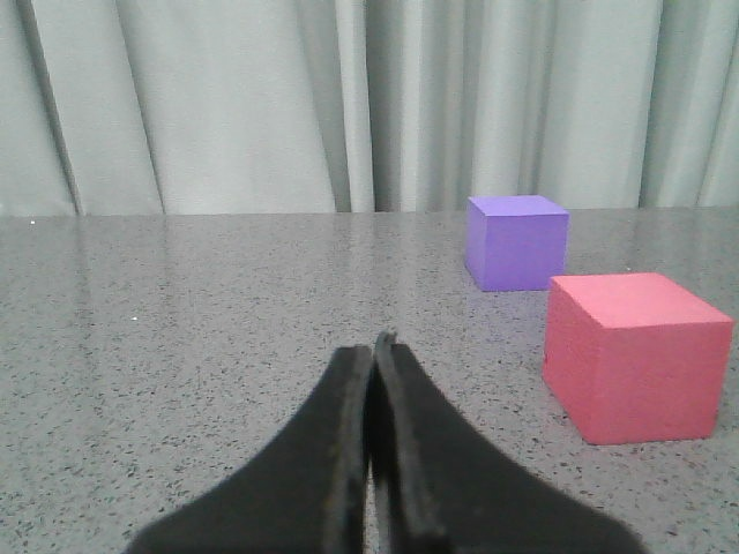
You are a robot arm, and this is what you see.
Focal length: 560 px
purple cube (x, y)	(516, 239)
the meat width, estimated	No meat visible
